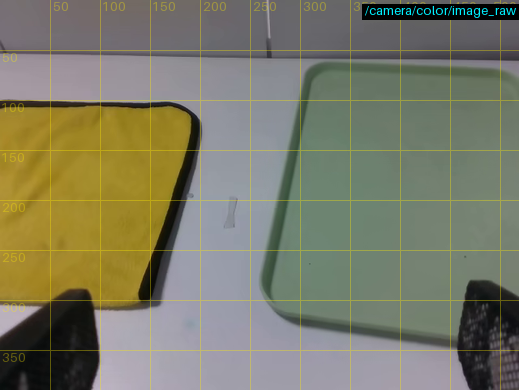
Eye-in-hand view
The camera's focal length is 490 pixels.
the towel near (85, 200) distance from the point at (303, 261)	9.4 inches.
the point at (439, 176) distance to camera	19.8 inches.
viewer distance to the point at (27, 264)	18.3 inches.
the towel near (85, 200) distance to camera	20.2 inches.
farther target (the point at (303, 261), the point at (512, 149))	The point at (512, 149).
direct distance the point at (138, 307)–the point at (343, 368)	7.1 inches.
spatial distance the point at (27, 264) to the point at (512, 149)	19.8 inches.
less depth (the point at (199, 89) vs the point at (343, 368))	The point at (343, 368).
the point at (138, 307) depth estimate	16.9 inches.
